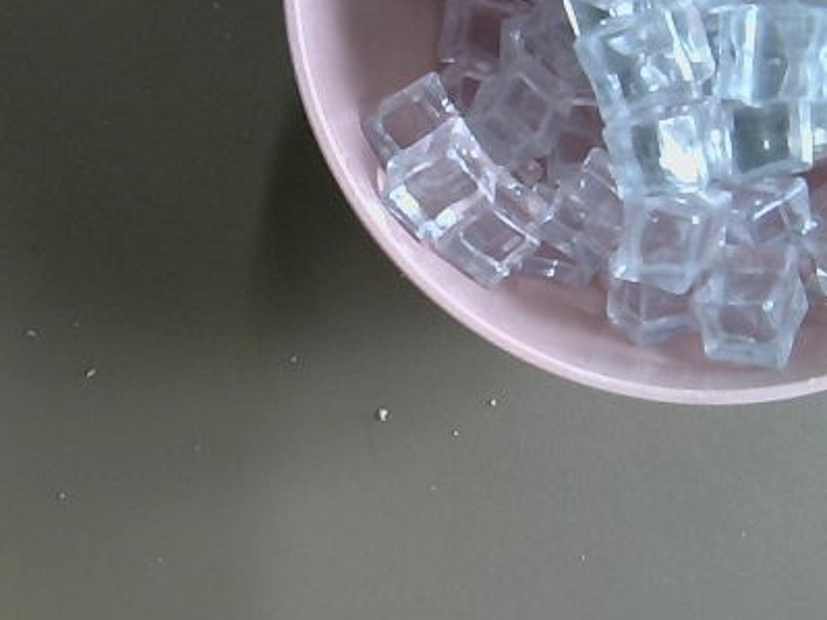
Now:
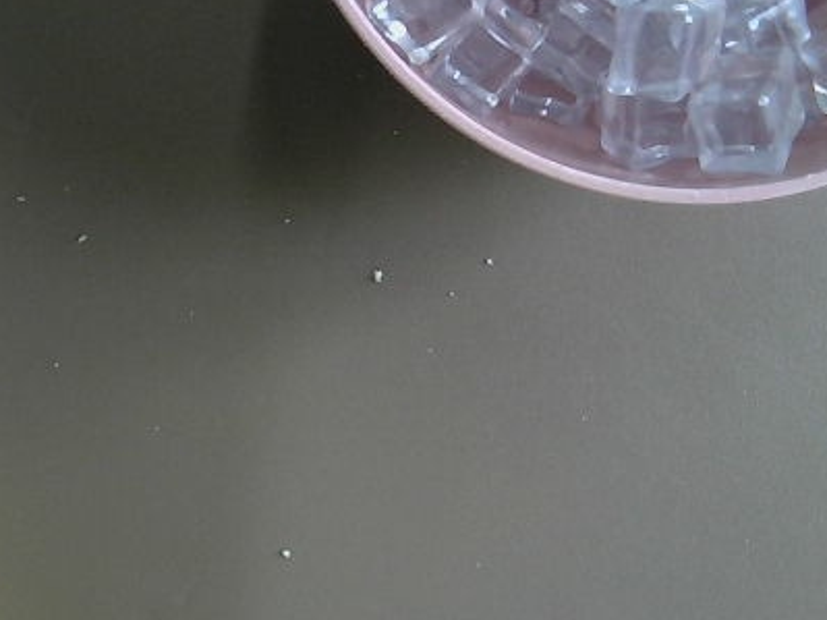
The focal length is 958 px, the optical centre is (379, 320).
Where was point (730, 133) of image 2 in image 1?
[733, 326]
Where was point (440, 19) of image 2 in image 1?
[451, 197]
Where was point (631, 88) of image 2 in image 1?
[636, 274]
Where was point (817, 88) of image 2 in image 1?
[819, 272]
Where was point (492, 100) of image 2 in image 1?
[499, 268]
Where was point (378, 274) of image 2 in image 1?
[383, 413]
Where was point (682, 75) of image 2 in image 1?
[689, 262]
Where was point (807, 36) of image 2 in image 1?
[811, 224]
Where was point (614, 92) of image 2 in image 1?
[619, 276]
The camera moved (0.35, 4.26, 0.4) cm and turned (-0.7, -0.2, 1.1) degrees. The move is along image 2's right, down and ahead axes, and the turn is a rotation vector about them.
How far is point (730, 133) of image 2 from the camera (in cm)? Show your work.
Match in image 1: (733, 326)
Lens distortion: small
Without the rotation = (733, 326) rotated by (0.7, 0.2, -1.1) degrees = (737, 307)
Shift in y = 307 - 133 = 174 px
Pixels from centre = 307 - 320 = -13 px
Depth = (focal length · move down - pixels from centre · move ahead) / shift = (958 · 4.26 - (-13) · 0.4) / 174 = (4081.08 - (-5.2)) / 174 = 4086.28 / 174 = 23.5 cm
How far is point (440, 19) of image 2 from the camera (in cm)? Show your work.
Match in image 1: (451, 197)
Lens distortion: small
Without the rotation = (451, 197) rotated by (0.7, 0.2, -1.1) degrees = (452, 184)
Shift in y = 184 - 19 = 165 px
Pixels from centre = 184 - 320 = -136 px
Depth = (focal length · move down - pixels from centre · move ahead) / shift = (958 · 4.26 - (-136) · 0.4) / 165 = (4081.08 - (-54.4)) / 165 = 4135.48 / 165 = 25.1 cm
